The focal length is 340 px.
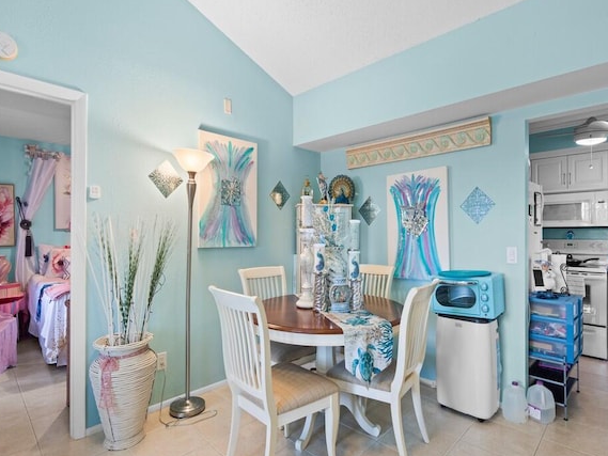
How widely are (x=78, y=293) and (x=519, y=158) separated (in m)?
3.12

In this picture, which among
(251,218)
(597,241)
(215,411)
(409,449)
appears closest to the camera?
(409,449)

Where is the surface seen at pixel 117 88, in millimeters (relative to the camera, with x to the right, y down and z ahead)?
(-1271, -953, 2331)

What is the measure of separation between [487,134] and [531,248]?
0.93 metres

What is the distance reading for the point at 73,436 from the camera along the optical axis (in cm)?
215

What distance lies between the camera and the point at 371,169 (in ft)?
10.9

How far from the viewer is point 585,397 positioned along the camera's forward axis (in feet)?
8.52

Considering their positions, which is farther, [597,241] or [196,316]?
[597,241]

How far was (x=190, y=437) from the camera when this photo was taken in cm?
217

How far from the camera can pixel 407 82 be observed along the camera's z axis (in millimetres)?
2574

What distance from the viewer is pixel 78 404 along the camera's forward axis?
2160 millimetres

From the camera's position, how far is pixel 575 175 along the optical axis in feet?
12.2

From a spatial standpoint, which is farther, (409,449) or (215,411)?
(215,411)

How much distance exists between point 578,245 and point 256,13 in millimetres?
4217

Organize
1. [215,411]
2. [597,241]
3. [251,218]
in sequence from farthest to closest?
[597,241], [251,218], [215,411]

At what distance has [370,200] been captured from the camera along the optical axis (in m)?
3.35

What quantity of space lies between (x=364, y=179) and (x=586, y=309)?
2.61m

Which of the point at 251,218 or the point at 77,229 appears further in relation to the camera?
the point at 251,218

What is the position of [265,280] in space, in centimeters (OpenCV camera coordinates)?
(-32, 44, 286)

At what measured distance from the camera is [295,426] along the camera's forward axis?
2.27 m

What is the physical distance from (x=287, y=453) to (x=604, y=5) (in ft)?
9.89

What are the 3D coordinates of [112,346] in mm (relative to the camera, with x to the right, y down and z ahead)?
(-1151, 714, 2061)

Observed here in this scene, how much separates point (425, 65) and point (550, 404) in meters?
2.50
